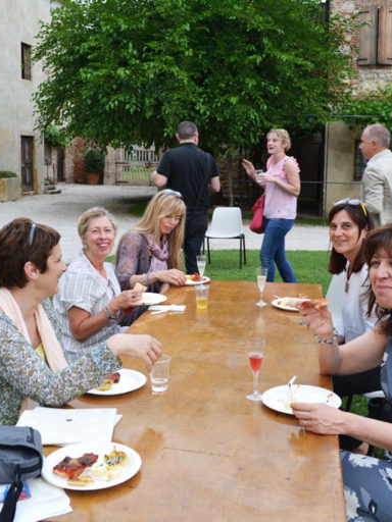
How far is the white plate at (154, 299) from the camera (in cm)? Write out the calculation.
Opposite edges: (141, 298), (167, 299)
True size ≈ 14.7 cm
Size in the image = √((167 - 141)² + (299 - 298)²) = 26 px
Focal length ≈ 600 px
Depth = focal length × true size / size in the image = 600 × 14.7 / 26 = 339.2 cm
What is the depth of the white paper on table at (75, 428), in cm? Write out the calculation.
Opposite edges: (16, 424), (115, 426)
True size ≈ 30.5 cm
Size in the image = √((115 - 16)² + (426 - 424)²) = 99 px
Depth = focal length × true size / size in the image = 600 × 30.5 / 99 = 184.8 cm
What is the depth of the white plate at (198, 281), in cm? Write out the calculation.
Opposite edges: (185, 280), (211, 280)
True size ≈ 17.8 cm
Size in the image = 211 - 185 = 26 px
Depth = focal length × true size / size in the image = 600 × 17.8 / 26 = 410.8 cm
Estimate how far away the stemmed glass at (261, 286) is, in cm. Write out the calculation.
Opposite edges: (261, 267), (261, 306)
True size ≈ 24.0 cm
Size in the image = 306 - 267 = 39 px
Depth = focal length × true size / size in the image = 600 × 24.0 / 39 = 369.2 cm
